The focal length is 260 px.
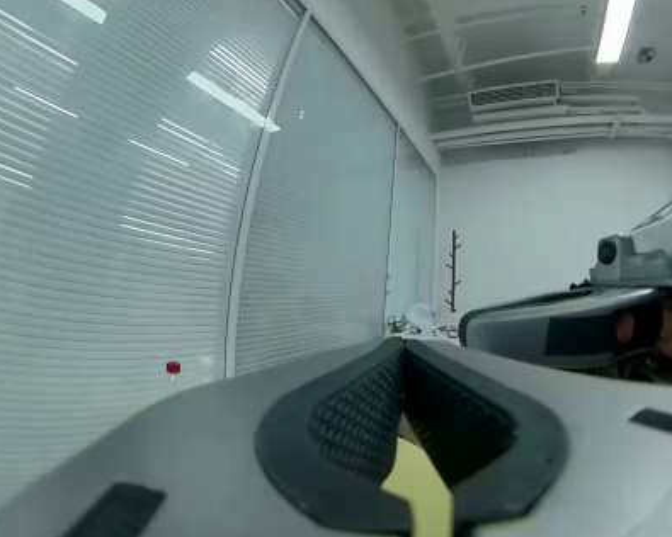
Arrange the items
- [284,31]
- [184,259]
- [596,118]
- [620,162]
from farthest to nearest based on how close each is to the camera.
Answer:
[620,162] → [596,118] → [284,31] → [184,259]

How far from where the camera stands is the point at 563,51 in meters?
1.11

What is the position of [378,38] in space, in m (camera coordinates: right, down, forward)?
(0.225, -1.664, 1.387)

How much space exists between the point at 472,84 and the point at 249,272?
9.245ft

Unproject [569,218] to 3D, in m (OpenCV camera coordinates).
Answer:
(2.332, -0.411, 1.887)

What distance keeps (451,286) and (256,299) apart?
218.4cm

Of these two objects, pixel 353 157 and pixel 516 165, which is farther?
pixel 516 165

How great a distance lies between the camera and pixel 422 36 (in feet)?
5.31

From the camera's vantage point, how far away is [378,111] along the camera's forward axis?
4.932ft

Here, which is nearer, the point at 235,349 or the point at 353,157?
the point at 235,349

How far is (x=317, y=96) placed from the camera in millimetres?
1062

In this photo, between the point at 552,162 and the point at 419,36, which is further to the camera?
the point at 552,162

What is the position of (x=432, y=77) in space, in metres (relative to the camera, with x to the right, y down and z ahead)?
(0.870, -1.844, 1.907)

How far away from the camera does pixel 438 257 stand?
2.64 metres

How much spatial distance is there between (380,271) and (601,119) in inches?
100.98

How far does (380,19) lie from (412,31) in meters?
0.56

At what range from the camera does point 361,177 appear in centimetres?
142.6

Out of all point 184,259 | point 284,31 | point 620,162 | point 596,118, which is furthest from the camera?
point 620,162

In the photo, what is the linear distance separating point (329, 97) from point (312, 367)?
1362mm

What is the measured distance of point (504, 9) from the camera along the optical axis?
1.08 m

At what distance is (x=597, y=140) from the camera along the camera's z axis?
5.314 feet

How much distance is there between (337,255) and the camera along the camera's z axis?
1315 millimetres

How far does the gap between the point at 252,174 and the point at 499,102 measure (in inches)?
93.24
